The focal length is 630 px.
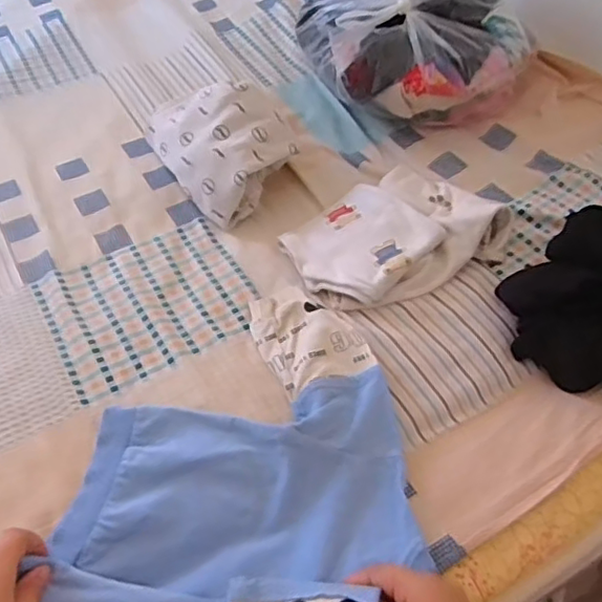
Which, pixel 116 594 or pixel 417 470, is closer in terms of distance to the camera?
pixel 116 594

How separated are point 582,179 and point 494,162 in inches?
4.12

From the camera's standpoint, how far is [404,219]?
2.248ft

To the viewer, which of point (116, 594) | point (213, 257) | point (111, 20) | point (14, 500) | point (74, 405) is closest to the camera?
point (116, 594)

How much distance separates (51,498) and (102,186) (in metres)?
0.41

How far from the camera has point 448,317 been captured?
638 mm

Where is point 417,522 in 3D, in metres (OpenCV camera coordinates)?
(0.094, 0.179, 0.512)

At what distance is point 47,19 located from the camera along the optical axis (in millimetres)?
1068

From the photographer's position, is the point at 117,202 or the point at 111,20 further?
the point at 111,20

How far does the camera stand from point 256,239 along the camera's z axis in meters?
0.73

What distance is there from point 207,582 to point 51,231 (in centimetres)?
44.8

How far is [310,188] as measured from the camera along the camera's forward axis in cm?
78.5

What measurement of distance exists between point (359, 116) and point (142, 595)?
2.090 feet

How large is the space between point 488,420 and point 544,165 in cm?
35.9

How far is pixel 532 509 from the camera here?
519 millimetres

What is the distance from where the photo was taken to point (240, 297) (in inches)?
26.29

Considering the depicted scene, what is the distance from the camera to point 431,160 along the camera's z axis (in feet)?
2.61

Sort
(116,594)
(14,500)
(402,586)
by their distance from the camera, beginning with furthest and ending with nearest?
(14,500) → (116,594) → (402,586)

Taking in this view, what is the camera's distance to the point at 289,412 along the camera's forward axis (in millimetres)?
568

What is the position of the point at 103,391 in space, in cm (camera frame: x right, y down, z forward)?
(-18.5, 8.5, 59.4)

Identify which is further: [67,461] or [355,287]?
[355,287]

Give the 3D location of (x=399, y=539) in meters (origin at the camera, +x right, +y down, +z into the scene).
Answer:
(0.077, 0.187, 0.497)

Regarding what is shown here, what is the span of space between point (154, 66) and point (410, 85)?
423 mm
